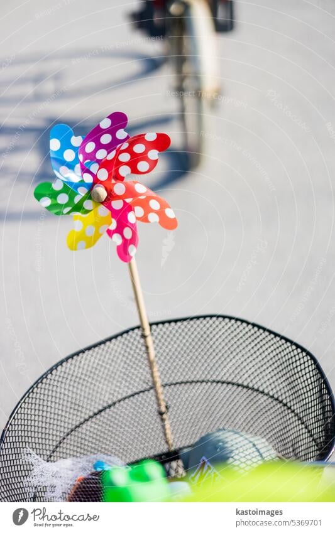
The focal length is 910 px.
Which is nearer in depth, the wooden pinwheel stick or the surface at (19, 342)?
Answer: I'd say the wooden pinwheel stick.
Which is nearer in depth, the surface at (98, 309) or the green plastic object in basket?
Answer: I'd say the green plastic object in basket.
Estimate the camera's range to the pinwheel petal @ (141, 203).
Answer: 105.9 centimetres, roughly.
Say the depth of the colorful pinwheel @ (109, 202).
Answer: That's 104.7 centimetres.
Tell me the distance between the camera and the blue pinwheel petal @ (66, 157).
Answer: It's 104.7 centimetres away.
how far away is the colorful pinwheel @ (109, 202) from the pinwheel petal @ (141, 203)
Answer: 3.9 centimetres
